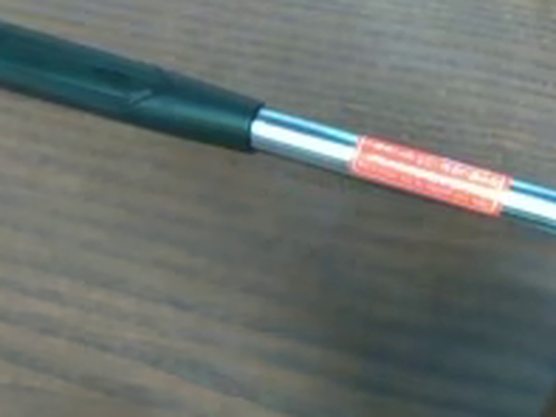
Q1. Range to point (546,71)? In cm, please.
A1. 23.0

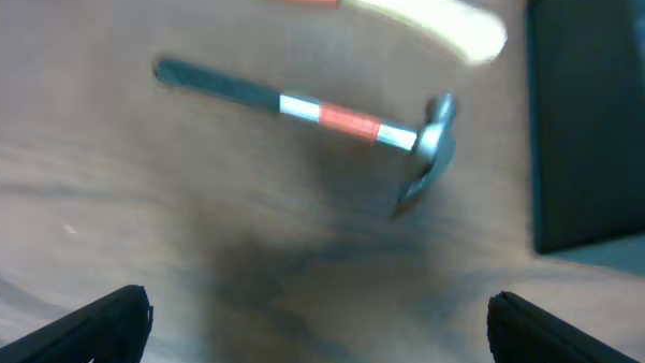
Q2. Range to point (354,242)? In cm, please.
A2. 18.6

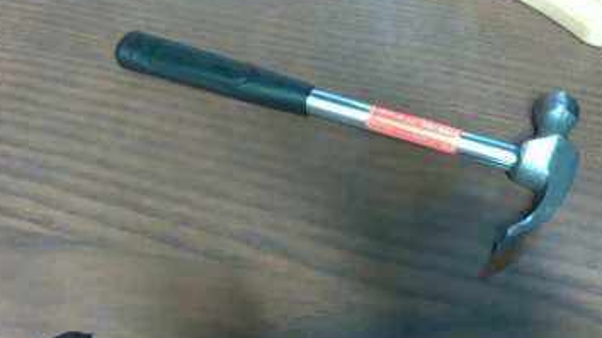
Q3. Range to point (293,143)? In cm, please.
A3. 21.4

